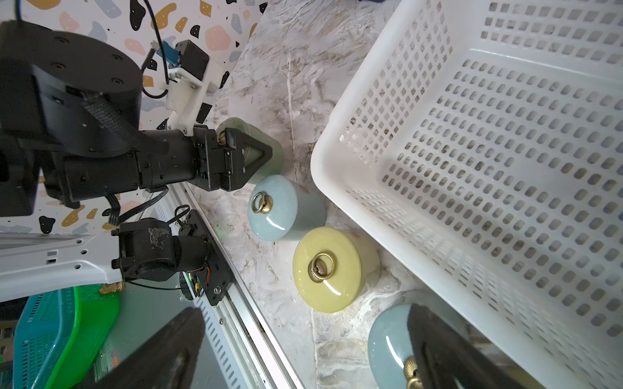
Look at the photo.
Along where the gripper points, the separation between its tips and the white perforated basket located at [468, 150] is 17.8 centimeters.
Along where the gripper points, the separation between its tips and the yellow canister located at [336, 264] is 9.6 centimeters.
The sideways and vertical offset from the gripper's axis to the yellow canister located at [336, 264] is 2.7 centimeters to the right and 6.2 centimeters down.
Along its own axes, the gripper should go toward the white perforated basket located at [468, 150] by 17.9 centimeters to the right and 1.9 centimeters up.
